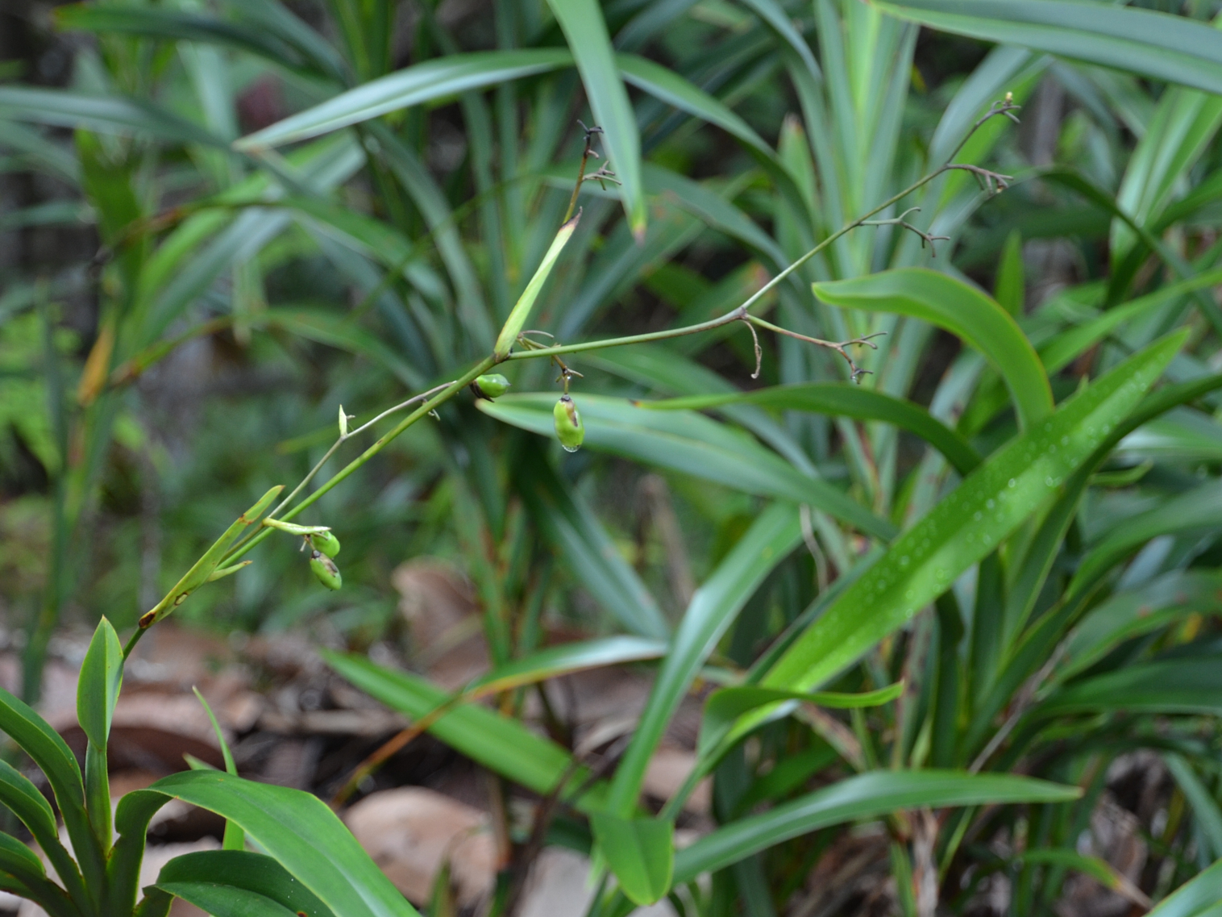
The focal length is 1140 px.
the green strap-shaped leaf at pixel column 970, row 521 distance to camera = 13 inches
